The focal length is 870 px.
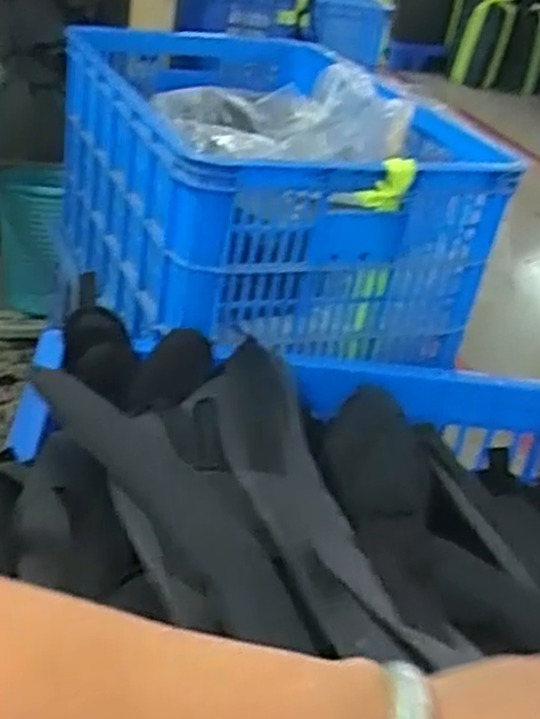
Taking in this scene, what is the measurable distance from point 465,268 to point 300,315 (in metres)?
0.207

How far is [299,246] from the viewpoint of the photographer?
924 mm

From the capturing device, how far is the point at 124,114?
3.429 ft

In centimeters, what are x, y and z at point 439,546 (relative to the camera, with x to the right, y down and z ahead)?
(13.8, 15.3, 73.9)

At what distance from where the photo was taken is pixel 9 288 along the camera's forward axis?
1.694 meters

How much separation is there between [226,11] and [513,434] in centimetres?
127.3

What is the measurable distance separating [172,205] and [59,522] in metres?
0.433

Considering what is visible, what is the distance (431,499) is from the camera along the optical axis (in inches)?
29.60

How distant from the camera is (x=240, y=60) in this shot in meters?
1.402

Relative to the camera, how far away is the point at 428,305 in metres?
1.029

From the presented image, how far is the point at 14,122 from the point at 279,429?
117.5 cm

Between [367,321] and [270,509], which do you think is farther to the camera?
[367,321]

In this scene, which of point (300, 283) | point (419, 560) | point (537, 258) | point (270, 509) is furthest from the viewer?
point (537, 258)

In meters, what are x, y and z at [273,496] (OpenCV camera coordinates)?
(0.003, 0.100, 0.649)

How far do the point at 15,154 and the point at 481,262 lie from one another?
1.041 meters

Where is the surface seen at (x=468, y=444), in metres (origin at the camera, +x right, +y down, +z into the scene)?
(0.210, 0.090, 0.947)

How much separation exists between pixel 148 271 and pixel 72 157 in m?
0.424

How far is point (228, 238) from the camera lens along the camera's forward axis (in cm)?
88.3

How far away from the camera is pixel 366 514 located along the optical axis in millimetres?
732

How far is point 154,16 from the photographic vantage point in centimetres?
144.9

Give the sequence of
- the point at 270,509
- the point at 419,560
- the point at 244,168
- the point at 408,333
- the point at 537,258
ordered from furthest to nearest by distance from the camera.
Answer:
the point at 537,258 → the point at 408,333 → the point at 244,168 → the point at 419,560 → the point at 270,509

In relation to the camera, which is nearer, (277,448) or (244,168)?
(277,448)

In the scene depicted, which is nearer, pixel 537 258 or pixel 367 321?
pixel 367 321
